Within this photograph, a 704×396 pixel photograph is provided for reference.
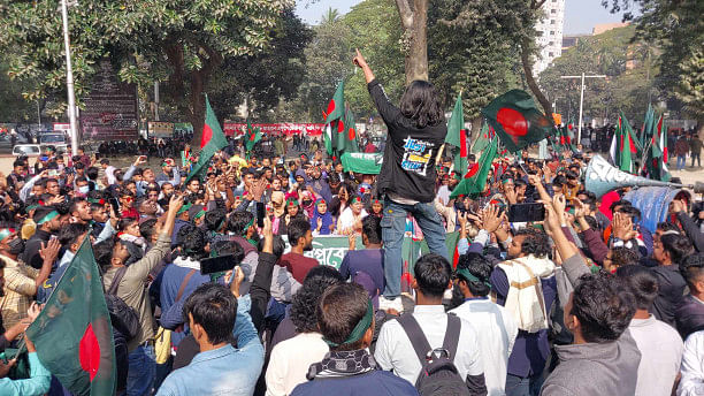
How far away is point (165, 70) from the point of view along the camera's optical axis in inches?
698

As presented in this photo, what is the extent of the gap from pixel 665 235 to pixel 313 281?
3043 millimetres

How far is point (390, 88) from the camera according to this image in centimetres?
4266

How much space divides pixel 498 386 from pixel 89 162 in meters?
14.0

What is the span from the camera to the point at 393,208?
429 centimetres

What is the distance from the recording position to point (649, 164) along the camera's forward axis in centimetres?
803

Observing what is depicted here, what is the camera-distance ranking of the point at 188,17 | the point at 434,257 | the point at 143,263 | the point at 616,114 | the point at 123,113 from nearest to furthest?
the point at 434,257
the point at 143,263
the point at 188,17
the point at 123,113
the point at 616,114

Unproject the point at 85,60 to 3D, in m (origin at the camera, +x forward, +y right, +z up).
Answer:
(16.03, -7.87, 4.06)

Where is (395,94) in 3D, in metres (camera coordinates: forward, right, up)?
(40.19, 3.19, 7.63)

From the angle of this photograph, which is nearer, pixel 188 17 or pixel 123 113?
pixel 188 17

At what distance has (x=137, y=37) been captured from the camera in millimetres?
16422

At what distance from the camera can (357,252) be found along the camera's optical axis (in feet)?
14.9

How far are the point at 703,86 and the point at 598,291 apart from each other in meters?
26.8

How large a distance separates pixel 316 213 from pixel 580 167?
20.6 ft

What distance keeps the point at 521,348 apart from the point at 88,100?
19903 mm

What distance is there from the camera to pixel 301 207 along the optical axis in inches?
333

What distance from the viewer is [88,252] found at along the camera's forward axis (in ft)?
8.75

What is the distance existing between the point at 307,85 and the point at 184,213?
51.1 metres

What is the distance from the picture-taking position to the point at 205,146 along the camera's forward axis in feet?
25.3

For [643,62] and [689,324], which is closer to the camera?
[689,324]

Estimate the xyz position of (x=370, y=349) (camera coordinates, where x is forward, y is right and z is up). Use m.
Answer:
(3.53, 0.12, -0.98)

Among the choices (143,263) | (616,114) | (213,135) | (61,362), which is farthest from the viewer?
(616,114)

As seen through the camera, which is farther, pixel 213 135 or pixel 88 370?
pixel 213 135
